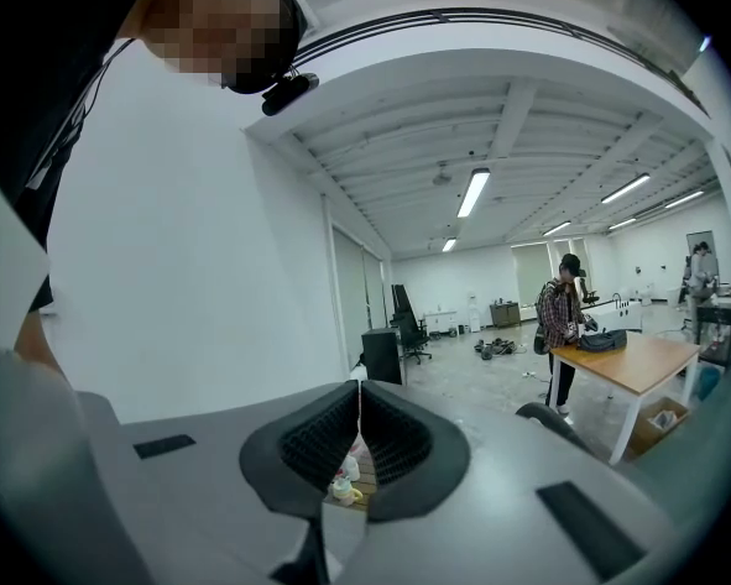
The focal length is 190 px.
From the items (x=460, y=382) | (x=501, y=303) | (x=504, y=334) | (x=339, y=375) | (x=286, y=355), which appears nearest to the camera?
(x=286, y=355)

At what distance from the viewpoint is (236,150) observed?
2.783 ft

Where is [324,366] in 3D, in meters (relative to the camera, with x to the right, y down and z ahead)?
(-0.361, 0.663, 1.578)

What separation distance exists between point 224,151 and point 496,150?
243.7 cm

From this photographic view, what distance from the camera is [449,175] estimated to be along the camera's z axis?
62.98 inches

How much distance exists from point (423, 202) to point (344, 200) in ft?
4.32

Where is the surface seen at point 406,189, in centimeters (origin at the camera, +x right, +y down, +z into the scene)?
(58.2, -144.8, 240.7)

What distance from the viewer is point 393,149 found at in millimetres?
1619

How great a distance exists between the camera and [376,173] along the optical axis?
2011 mm

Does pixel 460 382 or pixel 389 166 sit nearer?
pixel 389 166

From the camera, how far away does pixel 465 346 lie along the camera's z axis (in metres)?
4.20

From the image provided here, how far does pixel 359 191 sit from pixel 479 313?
4.89 m

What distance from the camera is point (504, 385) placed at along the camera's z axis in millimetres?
2143

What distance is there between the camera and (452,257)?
516.4 centimetres

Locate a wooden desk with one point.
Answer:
(632, 358)

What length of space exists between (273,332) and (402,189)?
7.892 ft

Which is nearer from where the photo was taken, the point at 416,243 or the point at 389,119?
the point at 389,119

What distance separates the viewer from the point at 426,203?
9.265ft
